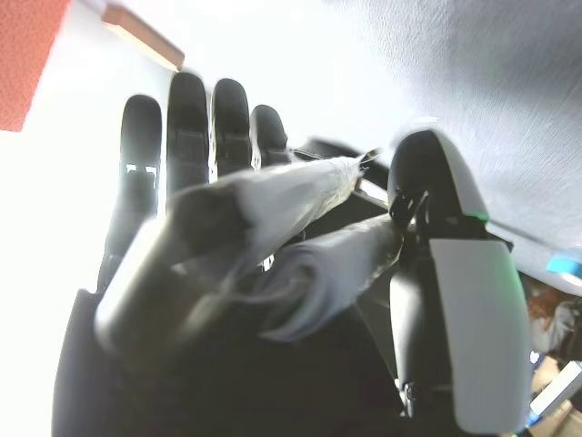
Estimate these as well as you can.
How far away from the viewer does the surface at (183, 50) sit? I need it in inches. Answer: About 10 inches.
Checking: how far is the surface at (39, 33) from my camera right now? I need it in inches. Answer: About 5 inches.
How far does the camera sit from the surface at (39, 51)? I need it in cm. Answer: About 14 centimetres.
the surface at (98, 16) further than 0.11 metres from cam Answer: Yes.
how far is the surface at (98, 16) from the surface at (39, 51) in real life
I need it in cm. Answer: About 16 centimetres.
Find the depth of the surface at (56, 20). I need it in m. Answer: About 0.14 metres.
